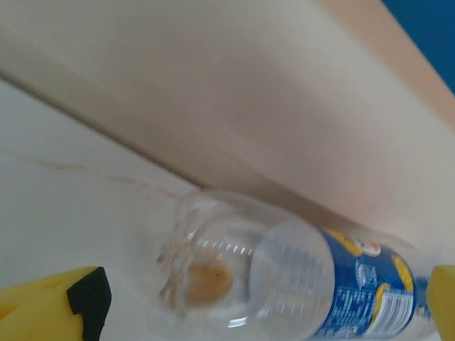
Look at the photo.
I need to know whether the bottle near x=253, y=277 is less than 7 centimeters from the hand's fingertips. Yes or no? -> Yes.
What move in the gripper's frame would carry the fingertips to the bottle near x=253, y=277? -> Left 0.5 centimeters, down 2.2 centimeters and forward 2.3 centimeters.
